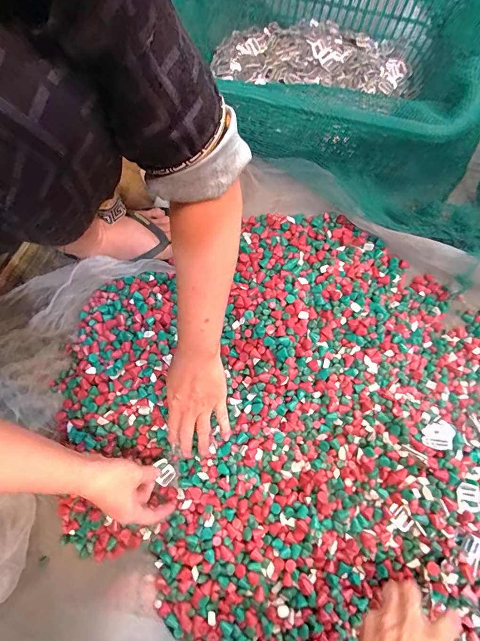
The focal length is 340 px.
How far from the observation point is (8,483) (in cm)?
31.2

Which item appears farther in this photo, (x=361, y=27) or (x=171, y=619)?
(x=361, y=27)

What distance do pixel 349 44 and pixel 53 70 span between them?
63.7 cm

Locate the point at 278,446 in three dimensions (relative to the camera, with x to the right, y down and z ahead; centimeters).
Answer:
(5.4, 17.7, 47.3)

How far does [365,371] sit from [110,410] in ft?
1.240

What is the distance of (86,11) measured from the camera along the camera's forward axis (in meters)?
0.169

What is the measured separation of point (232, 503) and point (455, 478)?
0.983ft

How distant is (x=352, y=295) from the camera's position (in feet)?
1.689

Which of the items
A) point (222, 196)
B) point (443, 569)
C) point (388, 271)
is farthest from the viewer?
point (388, 271)

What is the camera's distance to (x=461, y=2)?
544mm

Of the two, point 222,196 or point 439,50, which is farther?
point 439,50

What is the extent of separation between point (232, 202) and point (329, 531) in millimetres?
428

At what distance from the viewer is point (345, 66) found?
1.995 ft

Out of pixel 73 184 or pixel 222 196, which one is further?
pixel 222 196

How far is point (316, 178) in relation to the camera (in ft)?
1.821

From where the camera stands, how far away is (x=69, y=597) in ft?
1.413

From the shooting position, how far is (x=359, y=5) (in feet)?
1.941

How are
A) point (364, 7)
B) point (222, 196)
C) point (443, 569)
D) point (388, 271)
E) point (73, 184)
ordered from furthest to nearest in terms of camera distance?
point (364, 7)
point (388, 271)
point (443, 569)
point (222, 196)
point (73, 184)

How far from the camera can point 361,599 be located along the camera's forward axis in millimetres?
440

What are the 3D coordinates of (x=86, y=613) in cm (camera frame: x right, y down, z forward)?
(-19.0, 36.2, 41.4)

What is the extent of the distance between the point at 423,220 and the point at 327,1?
434 millimetres

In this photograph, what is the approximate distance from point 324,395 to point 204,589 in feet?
0.974

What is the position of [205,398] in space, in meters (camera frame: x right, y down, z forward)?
(-0.045, 0.100, 0.435)
